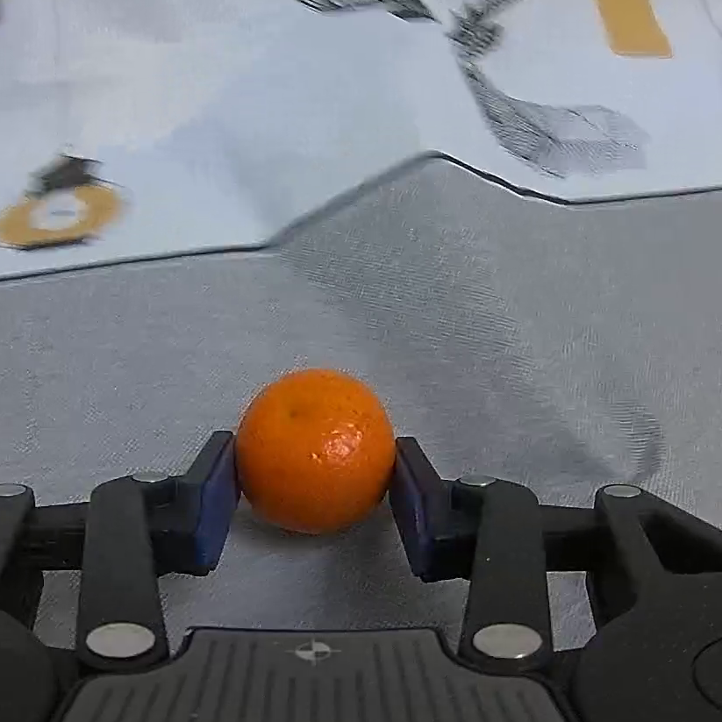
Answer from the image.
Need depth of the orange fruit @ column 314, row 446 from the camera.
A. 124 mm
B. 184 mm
A. 124 mm
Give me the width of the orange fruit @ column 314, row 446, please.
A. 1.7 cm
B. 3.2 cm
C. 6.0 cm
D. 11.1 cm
B. 3.2 cm
